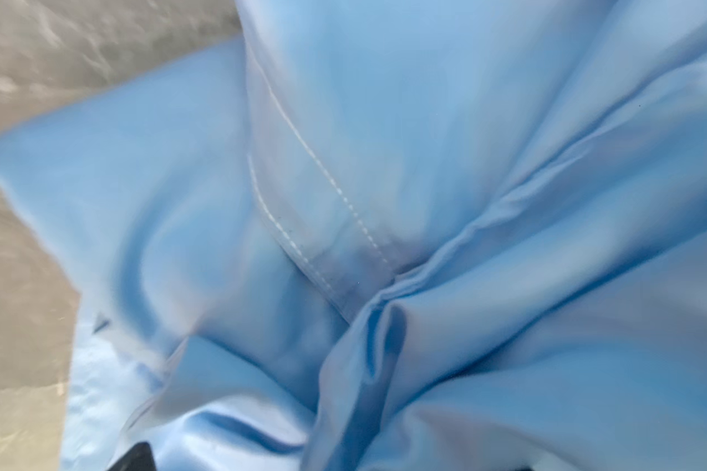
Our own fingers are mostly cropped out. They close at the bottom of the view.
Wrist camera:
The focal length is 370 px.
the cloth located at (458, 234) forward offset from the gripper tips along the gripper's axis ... 4 cm
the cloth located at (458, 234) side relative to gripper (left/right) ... right
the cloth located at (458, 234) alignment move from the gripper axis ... right 4 cm, then up 4 cm
